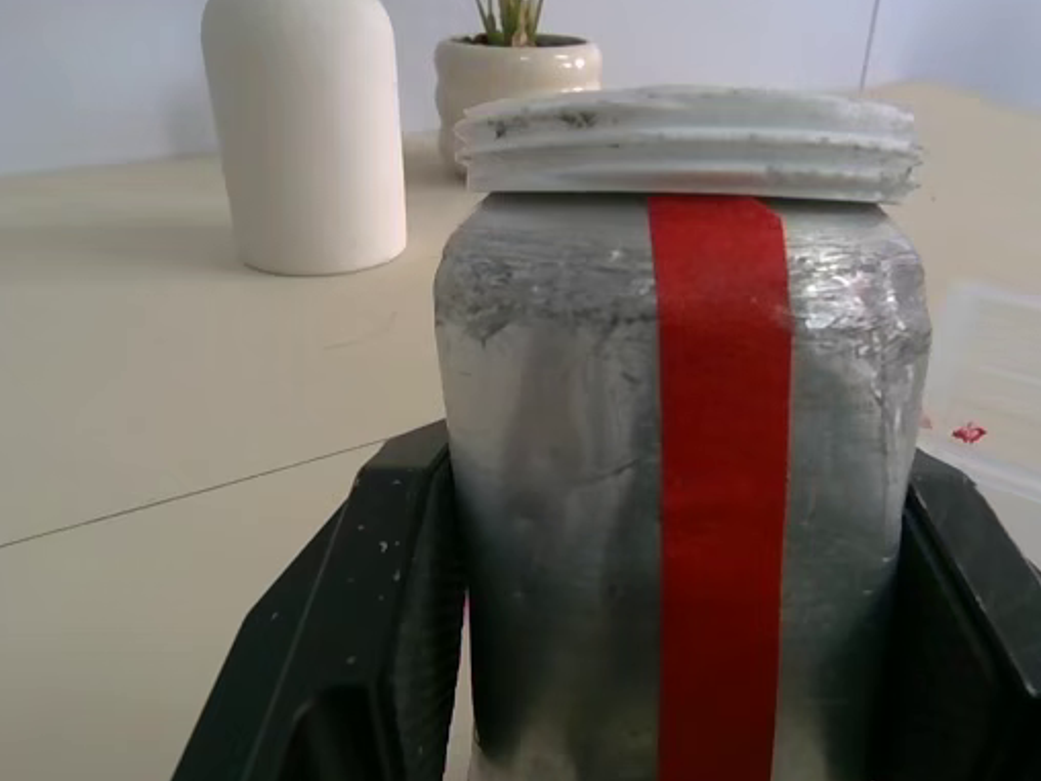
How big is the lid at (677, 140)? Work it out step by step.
Real size ≈ 3.9 cm
Opposite edges: (457, 134), (918, 148)
Size in the image = √((918 - 457)² + (148 - 134)²) = 461 px
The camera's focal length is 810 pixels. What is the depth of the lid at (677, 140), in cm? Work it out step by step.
Distance from the camera = focal length · real size / size in the image = 810 · 3.9 / 461 = 6.9 cm
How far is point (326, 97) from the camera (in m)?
0.334
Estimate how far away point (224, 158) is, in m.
0.361
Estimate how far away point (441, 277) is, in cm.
7.0
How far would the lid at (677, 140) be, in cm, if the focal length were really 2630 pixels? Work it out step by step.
Distance from the camera = focal length · real size / size in the image = 2630 · 3.9 / 461 = 22.2 cm
